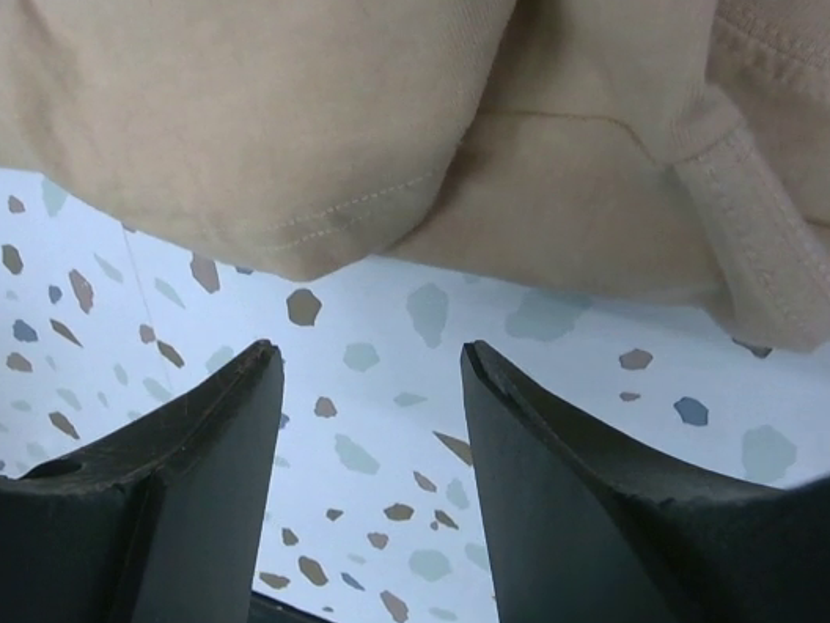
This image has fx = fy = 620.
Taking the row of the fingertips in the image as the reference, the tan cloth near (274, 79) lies above it.
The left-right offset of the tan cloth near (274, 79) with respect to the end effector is 1.9 centimeters left.
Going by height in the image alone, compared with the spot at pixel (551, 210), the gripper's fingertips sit lower.
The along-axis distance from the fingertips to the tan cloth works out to 3.0 centimeters.
